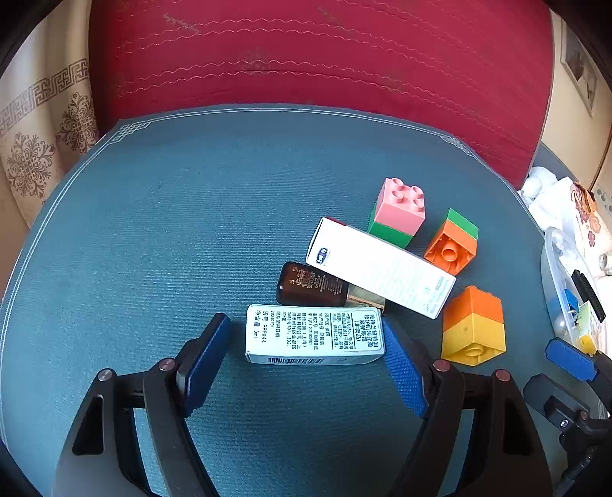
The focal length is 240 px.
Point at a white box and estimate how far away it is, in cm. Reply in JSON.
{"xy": [347, 252], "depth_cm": 11.0}
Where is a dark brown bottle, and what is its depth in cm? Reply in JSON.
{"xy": [302, 285], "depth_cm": 12.0}
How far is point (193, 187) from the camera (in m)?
0.191
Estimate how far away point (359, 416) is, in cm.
9.7
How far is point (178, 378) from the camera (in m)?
0.064
